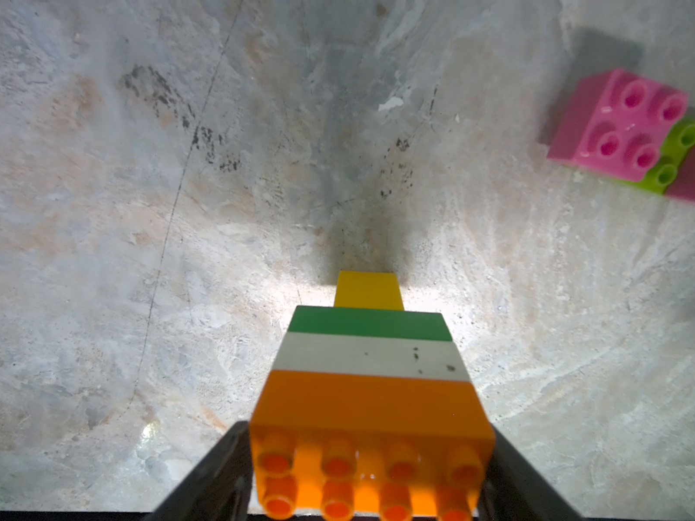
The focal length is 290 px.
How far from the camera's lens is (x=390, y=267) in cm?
16.6

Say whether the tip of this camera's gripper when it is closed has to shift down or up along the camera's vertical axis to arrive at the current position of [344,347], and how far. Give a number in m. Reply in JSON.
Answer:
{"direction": "up", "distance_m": 0.024}

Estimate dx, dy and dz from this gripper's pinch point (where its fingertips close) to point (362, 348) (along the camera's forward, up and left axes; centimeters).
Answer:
(0.7, 2.4, -0.1)

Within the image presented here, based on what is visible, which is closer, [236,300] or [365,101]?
[365,101]

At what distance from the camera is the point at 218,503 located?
72 millimetres

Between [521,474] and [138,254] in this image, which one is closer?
[521,474]

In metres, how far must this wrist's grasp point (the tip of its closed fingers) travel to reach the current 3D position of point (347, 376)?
0.020

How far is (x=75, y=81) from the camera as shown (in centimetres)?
13.9

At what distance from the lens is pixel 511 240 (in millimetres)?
159

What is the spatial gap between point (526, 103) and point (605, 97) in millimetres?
32

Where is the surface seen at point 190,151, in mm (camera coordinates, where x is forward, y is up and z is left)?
(148, 49, 75)

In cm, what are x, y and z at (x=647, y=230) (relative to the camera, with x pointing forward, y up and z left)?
(15.5, 1.6, -16.8)

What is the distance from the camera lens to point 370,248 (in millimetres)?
162

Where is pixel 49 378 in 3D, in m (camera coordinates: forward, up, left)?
(0.196, -0.071, 0.190)

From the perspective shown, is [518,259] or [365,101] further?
[518,259]

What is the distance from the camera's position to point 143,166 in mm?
150

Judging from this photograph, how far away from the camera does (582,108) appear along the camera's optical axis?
0.392 feet

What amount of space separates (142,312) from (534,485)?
20.0cm

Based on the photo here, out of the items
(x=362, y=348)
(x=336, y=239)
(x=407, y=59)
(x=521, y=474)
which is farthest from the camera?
(x=336, y=239)

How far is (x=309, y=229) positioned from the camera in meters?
0.160

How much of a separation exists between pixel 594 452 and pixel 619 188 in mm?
194

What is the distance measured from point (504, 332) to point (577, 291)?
48 mm

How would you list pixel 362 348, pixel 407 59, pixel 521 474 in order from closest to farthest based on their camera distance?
pixel 521 474 → pixel 362 348 → pixel 407 59

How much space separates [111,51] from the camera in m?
0.134

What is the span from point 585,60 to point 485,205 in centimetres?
7.1

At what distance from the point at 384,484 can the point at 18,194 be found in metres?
0.211

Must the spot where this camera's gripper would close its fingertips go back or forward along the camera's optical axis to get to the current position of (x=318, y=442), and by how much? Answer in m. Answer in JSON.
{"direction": "back", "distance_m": 0.018}
